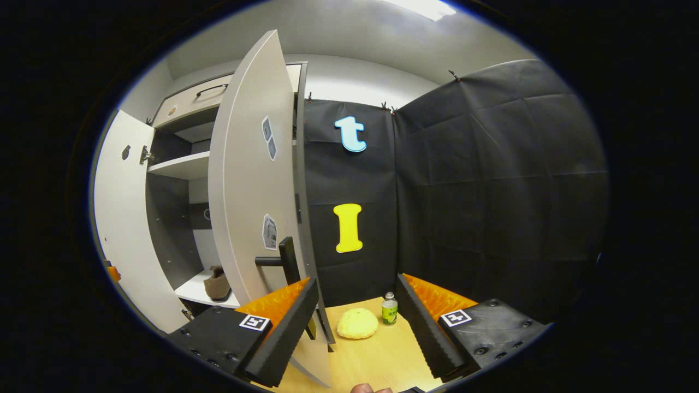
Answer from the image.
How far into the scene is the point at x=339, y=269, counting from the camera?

100.5 cm

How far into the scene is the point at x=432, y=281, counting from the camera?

83.5 cm

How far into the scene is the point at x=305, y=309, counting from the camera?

9.7 cm

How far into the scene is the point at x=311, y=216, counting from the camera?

95.5 cm

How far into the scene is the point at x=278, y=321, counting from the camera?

6.8 cm

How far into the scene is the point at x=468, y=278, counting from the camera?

61.8 cm

